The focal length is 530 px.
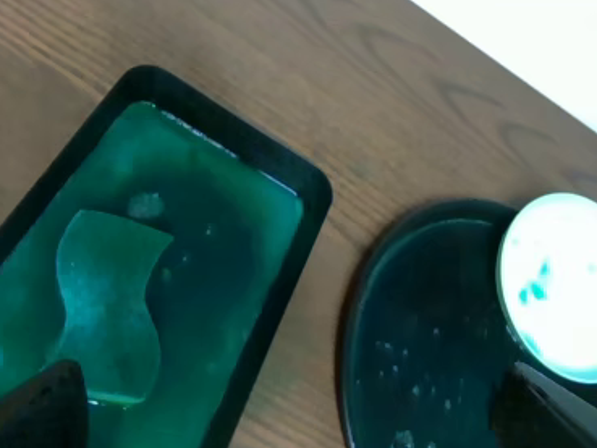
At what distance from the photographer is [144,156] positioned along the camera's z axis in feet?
1.337

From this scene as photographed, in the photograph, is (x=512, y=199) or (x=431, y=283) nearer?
(x=431, y=283)

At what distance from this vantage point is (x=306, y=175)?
43.9 cm

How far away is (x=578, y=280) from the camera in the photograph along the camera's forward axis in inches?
21.54

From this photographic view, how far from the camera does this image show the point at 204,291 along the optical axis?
0.391 meters

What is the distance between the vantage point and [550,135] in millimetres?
651

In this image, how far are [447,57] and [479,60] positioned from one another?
0.053m

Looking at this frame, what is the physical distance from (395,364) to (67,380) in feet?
1.246

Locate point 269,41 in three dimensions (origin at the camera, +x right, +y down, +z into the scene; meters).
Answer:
(-0.029, -0.179, 0.507)

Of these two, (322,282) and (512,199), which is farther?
(512,199)

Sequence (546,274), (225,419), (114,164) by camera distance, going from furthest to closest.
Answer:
(546,274), (114,164), (225,419)

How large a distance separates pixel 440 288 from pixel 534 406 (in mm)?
414

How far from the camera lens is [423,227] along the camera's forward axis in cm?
49.8

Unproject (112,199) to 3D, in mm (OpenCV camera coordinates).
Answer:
(-137, -18, 384)

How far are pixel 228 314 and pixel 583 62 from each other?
1.717 feet

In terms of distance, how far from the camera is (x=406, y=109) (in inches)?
21.92

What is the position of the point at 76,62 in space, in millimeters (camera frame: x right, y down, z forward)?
(-177, -130, 412)

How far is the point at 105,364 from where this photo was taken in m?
0.342

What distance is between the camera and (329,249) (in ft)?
1.491

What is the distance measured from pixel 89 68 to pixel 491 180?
41.8cm

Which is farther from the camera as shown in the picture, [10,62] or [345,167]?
[345,167]

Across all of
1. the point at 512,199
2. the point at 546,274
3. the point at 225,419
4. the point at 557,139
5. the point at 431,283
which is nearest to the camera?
the point at 225,419

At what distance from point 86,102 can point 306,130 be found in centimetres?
19.3
